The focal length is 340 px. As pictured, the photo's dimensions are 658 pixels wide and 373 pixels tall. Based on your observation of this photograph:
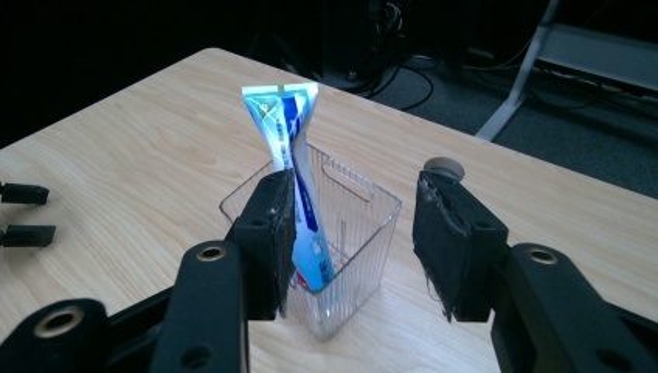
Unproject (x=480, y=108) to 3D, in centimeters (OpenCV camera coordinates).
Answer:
(71.2, -36.6, 157.5)

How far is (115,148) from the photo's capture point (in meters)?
0.483

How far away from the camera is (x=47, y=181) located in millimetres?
443

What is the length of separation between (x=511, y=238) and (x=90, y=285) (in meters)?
0.428

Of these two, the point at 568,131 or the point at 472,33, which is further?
the point at 568,131

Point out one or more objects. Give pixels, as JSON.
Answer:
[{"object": "small dark round grommet", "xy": [441, 165]}, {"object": "clear plastic cup", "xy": [354, 233]}, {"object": "blue-and-white toothpaste tube", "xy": [300, 179]}]

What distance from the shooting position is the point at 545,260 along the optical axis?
0.223ft

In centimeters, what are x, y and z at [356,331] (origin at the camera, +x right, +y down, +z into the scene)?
(2.4, 12.6, 29.1)

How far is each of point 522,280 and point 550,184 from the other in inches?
15.74

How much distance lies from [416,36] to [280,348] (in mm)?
1856

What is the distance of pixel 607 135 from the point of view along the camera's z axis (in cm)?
141.5

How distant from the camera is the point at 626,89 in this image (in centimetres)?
157.6

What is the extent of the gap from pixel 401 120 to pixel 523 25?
1.545 meters

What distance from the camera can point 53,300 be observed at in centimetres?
32.5

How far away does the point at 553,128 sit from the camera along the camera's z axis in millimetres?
1466

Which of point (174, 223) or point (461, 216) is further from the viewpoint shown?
point (174, 223)

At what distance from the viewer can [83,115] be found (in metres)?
0.547

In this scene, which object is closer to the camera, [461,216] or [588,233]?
[461,216]
